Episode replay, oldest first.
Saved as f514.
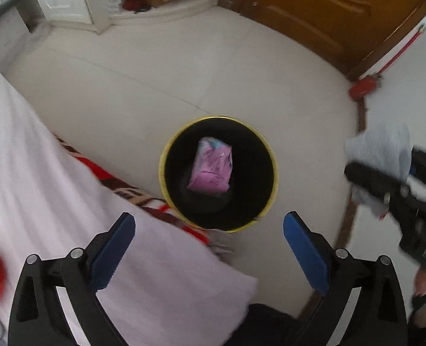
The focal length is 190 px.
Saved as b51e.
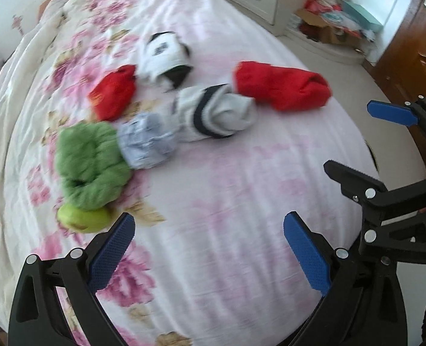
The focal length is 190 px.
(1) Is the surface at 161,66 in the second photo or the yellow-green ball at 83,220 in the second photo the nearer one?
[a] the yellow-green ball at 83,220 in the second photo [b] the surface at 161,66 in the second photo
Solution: [a]
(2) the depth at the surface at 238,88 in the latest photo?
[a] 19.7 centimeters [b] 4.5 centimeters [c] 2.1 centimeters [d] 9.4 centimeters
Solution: [a]
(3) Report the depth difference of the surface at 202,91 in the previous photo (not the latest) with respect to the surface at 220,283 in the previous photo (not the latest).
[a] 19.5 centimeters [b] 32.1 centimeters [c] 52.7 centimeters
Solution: [c]
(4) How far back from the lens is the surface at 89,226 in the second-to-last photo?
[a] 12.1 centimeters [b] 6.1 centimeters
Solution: [a]
